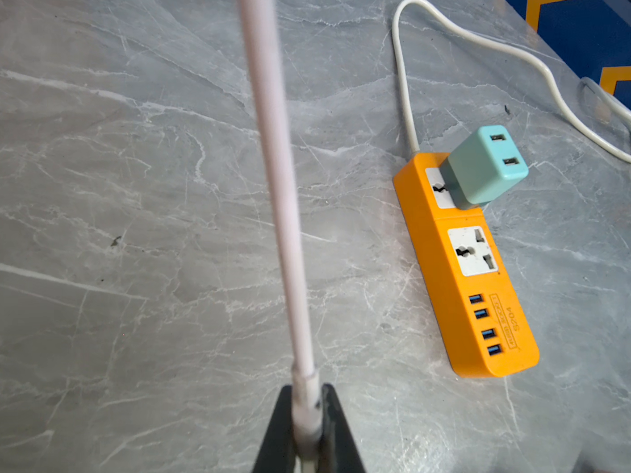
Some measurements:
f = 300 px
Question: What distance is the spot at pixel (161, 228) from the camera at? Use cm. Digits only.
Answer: 19.3

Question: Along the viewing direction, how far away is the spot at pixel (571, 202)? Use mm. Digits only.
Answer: 327

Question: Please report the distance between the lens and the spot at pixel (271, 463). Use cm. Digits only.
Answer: 6.6

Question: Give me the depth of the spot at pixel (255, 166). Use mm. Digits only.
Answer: 229

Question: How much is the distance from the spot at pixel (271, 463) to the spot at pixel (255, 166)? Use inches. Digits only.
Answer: 7.6

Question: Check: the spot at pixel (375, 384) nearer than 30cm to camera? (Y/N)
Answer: Y

